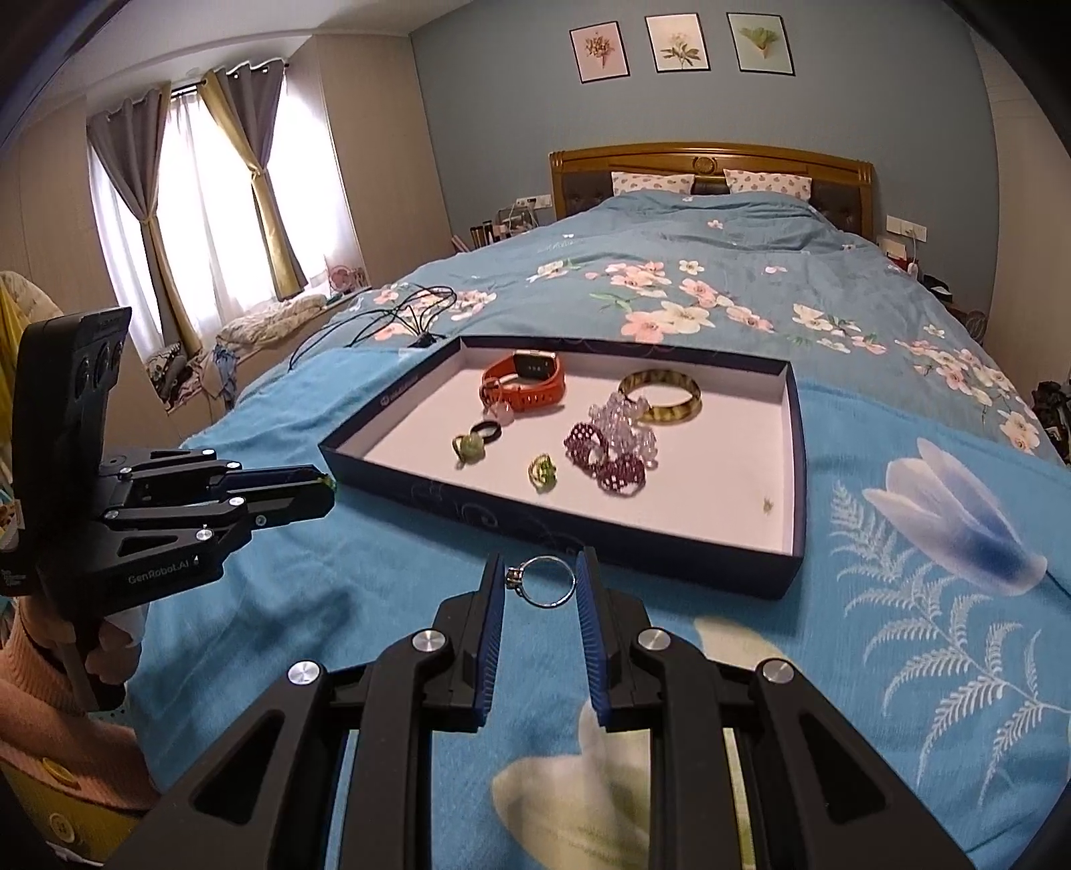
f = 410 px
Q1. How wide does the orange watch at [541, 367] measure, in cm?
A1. 6.4

